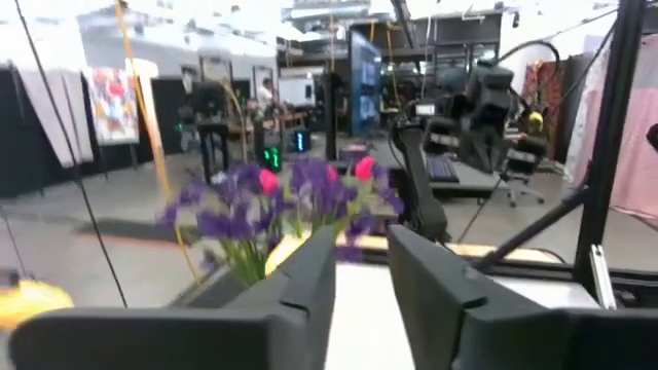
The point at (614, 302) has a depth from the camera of 0.7 meters.
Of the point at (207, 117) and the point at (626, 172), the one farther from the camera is the point at (207, 117).
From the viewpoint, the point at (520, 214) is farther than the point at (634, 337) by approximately 3.6 meters.
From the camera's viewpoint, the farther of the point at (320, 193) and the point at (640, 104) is the point at (640, 104).
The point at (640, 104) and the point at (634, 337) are 4.4 meters apart.
